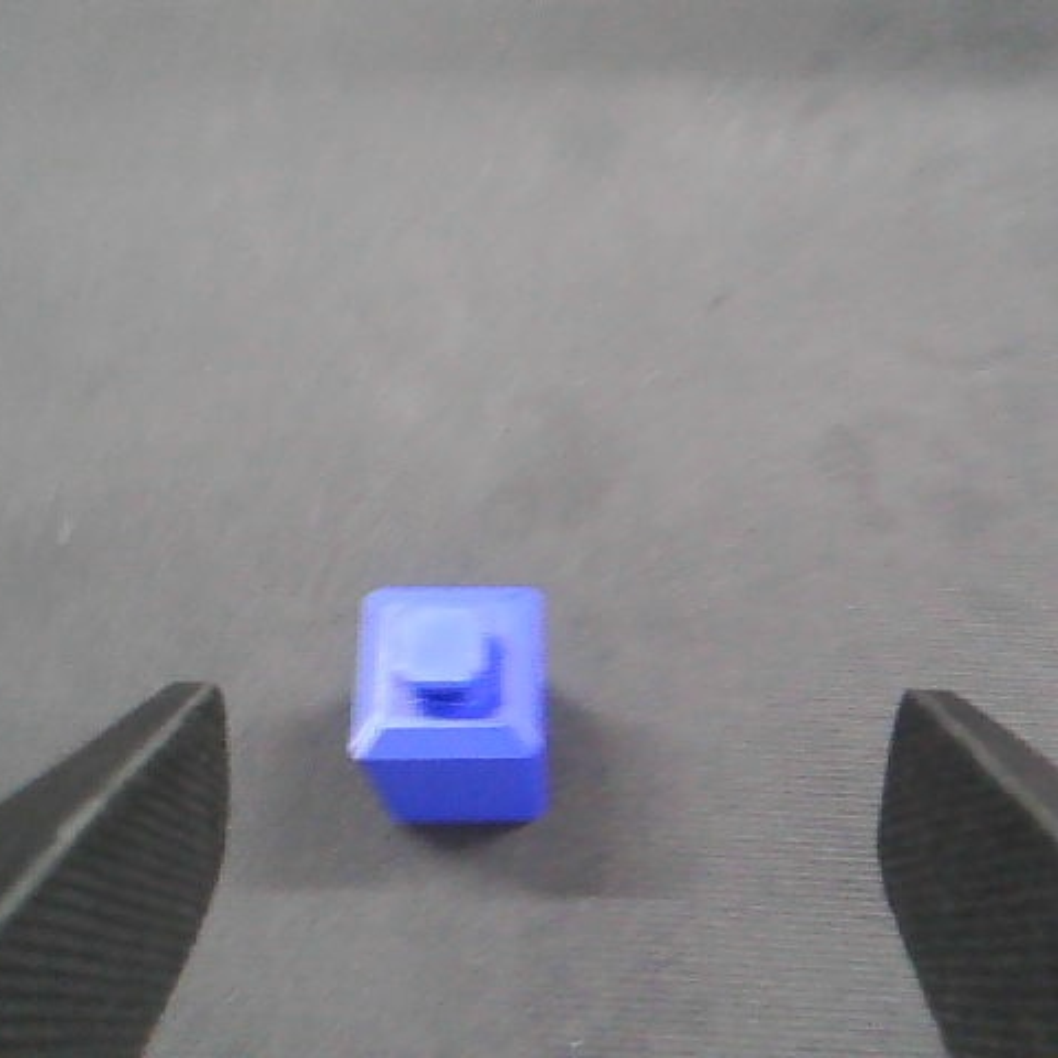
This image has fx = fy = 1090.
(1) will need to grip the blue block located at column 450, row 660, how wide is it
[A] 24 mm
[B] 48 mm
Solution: [B]
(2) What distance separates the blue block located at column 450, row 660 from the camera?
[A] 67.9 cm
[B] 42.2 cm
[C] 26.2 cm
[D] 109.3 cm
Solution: [C]
